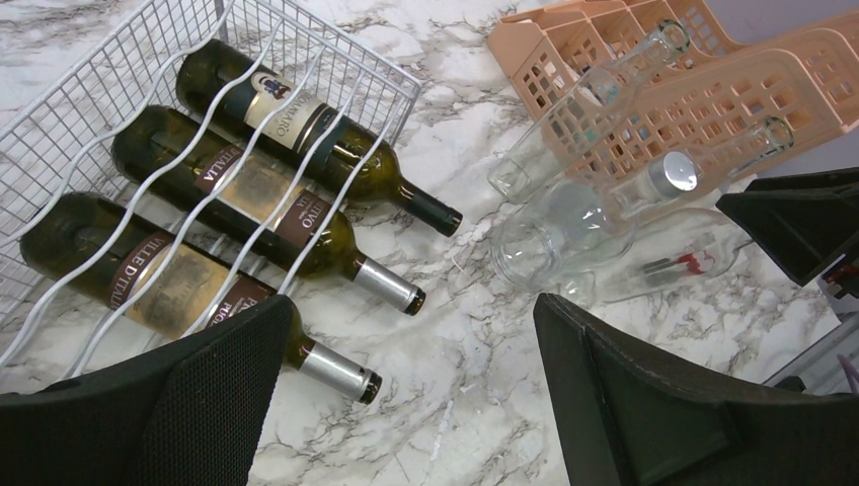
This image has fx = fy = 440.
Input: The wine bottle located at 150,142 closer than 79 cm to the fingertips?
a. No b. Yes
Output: b
